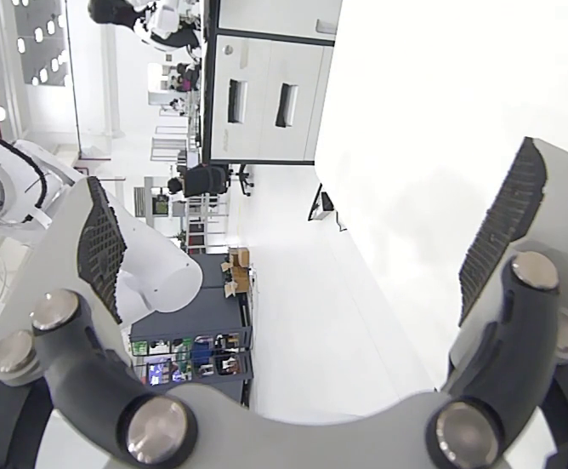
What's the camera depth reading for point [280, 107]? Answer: roughly 1.1 m
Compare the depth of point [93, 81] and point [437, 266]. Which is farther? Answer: point [93, 81]
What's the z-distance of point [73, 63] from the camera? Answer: roughly 6.2 m
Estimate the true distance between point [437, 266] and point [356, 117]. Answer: roughly 0.3 m
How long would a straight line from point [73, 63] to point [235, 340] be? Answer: roughly 4.8 m
